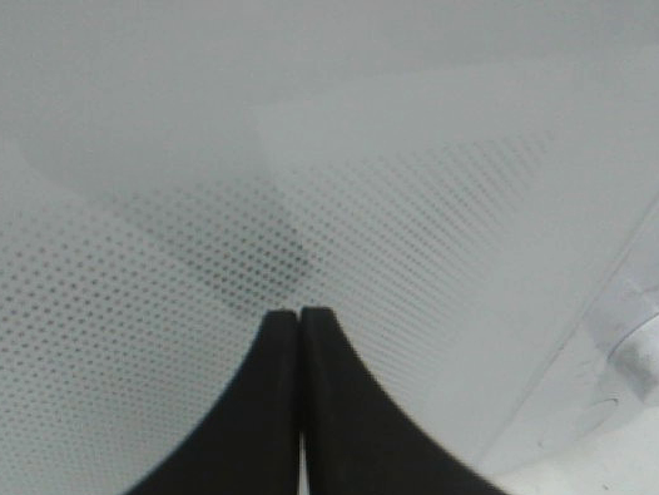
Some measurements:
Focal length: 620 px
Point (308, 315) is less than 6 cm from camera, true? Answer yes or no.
No.
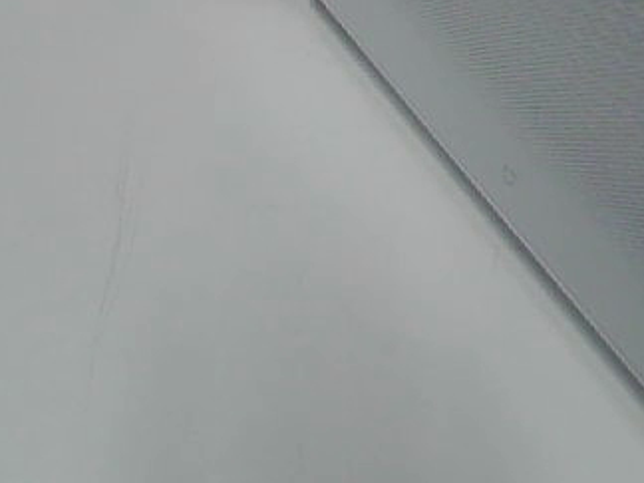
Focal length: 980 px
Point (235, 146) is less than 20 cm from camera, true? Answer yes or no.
No.
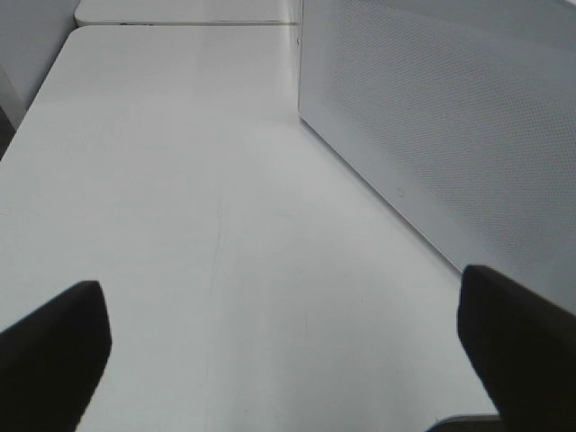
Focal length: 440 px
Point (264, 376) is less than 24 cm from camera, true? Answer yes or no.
No.
